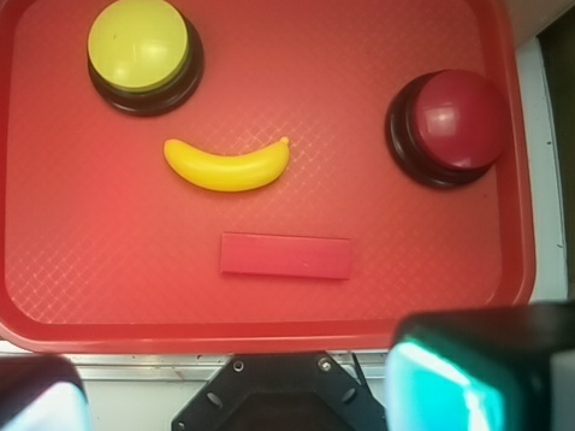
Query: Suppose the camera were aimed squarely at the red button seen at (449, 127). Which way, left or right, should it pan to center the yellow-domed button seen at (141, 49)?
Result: Left.
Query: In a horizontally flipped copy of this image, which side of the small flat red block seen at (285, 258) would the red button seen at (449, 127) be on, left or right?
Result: Left.
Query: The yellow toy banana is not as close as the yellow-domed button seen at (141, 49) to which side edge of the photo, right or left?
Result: Left.
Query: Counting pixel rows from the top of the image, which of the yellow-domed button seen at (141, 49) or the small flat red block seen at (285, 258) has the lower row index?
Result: The yellow-domed button.
